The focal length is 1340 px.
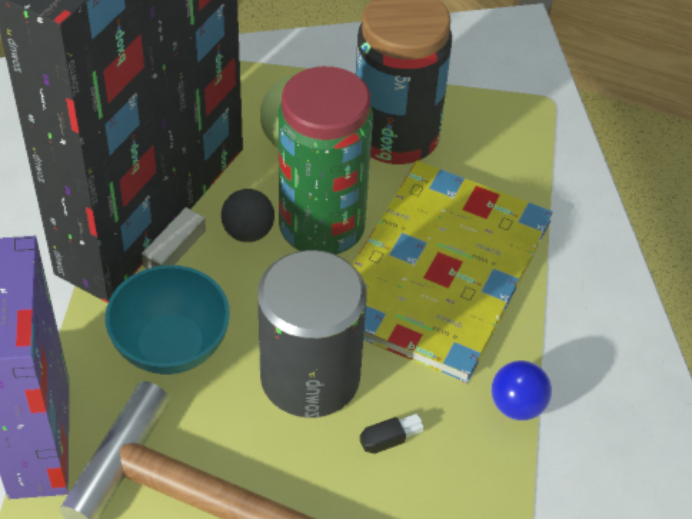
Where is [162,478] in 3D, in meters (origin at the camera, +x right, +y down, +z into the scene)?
(-0.125, 0.149, 0.916)

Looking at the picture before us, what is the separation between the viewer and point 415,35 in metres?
1.031

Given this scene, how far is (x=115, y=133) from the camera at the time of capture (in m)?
0.924

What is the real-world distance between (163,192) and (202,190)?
68 mm

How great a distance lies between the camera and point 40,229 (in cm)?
107.6

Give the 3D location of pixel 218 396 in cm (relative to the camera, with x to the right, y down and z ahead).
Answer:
(-9.4, 10.1, 98.4)

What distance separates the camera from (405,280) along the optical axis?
3.412 ft

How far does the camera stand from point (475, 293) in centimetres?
103.5

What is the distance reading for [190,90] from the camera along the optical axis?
0.999m

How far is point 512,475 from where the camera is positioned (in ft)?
3.130

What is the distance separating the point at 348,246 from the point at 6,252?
309 millimetres

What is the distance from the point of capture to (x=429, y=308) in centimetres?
102.5

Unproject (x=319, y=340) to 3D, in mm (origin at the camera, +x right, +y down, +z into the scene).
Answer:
(-18, 54, 895)

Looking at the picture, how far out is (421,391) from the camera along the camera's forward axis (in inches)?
39.13
